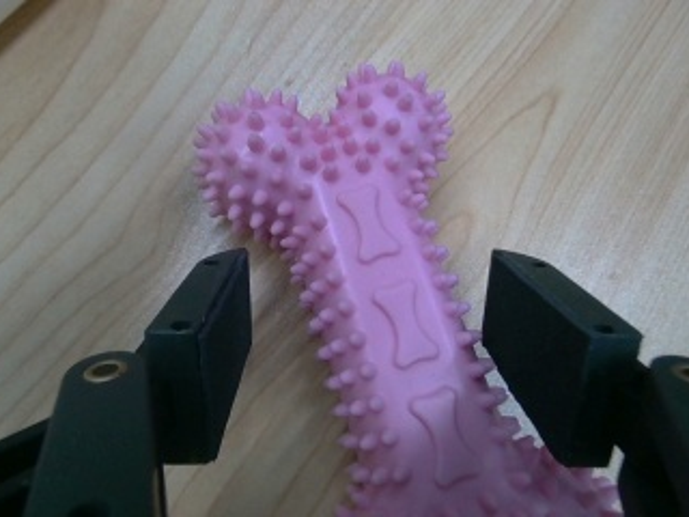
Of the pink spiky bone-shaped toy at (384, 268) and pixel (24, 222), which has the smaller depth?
the pink spiky bone-shaped toy at (384, 268)
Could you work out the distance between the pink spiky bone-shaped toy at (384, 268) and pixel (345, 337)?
1.4 cm
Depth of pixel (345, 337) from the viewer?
7.8 cm
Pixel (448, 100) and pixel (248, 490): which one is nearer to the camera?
pixel (248, 490)
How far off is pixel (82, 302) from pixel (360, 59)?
10.0 cm
